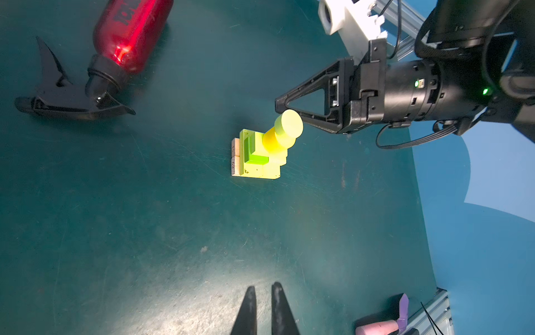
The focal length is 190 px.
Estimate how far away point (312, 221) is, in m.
0.337
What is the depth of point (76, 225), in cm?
18.7
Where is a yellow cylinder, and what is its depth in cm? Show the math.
Position in the image: (279, 137)
Endpoints: (269, 152), (298, 114)
Size in pixels = √((298 − 269)² + (152 − 114)²) = 48 px
Real size ≈ 5.5 cm
Depth = focal length × real size ÷ size in pixels = 190 × 5.5 ÷ 48 = 21.8 cm
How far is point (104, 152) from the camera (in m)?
0.205
